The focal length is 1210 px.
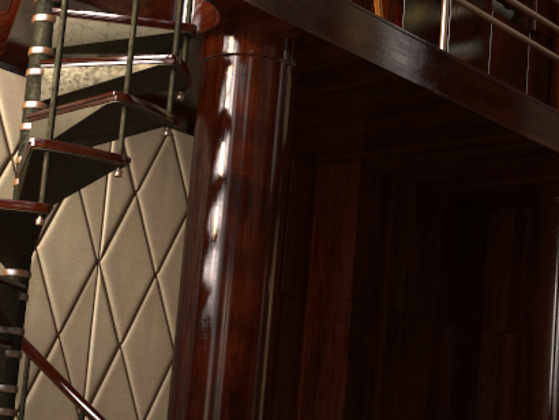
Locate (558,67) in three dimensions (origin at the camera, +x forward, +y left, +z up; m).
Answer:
(6.20, -1.36, 0.70)

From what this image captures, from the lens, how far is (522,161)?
5.14 m

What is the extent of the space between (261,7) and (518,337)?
282cm

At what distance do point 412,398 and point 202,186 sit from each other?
2.16m

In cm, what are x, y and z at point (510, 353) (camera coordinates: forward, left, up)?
(587, -108, -68)

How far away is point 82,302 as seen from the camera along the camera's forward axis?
4.36m

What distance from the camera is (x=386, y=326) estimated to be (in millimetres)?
5382

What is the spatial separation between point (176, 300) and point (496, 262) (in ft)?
6.35

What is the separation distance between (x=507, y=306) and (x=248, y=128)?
2587 mm

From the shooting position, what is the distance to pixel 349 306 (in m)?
5.20

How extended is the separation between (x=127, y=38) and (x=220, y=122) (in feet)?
1.27

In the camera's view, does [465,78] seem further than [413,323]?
No

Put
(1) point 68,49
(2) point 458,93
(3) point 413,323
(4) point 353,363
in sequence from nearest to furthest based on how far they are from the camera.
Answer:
(1) point 68,49
(2) point 458,93
(4) point 353,363
(3) point 413,323

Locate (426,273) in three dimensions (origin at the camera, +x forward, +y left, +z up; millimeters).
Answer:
(5645, -663, -293)

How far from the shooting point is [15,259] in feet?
11.1

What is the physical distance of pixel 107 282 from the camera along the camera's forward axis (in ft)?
14.6

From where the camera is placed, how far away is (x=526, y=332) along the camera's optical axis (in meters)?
5.84

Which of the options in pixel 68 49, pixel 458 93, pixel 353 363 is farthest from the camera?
pixel 353 363

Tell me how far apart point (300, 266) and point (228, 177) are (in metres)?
1.68

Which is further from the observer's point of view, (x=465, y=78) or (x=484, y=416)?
(x=484, y=416)

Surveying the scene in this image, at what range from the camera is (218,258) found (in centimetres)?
366

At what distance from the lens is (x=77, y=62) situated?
3503 millimetres

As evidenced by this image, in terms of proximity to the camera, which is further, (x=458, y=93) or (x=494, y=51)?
(x=494, y=51)
